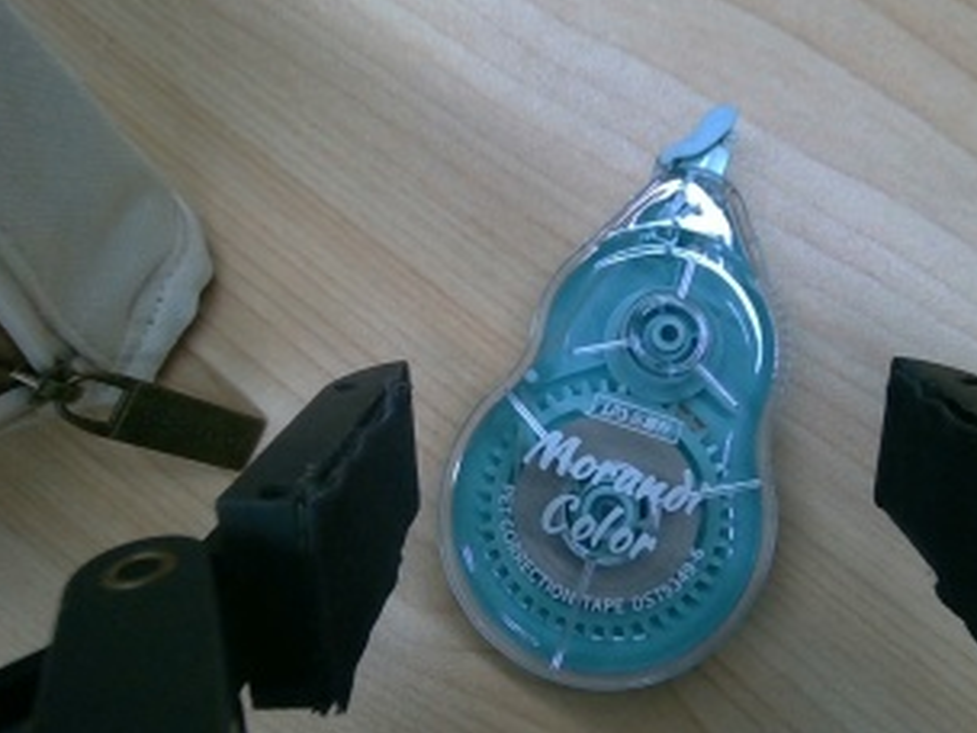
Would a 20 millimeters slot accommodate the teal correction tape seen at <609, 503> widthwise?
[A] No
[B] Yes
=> A
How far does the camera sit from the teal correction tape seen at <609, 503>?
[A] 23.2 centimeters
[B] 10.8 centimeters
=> B
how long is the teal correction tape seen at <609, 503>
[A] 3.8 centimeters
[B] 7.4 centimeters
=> B
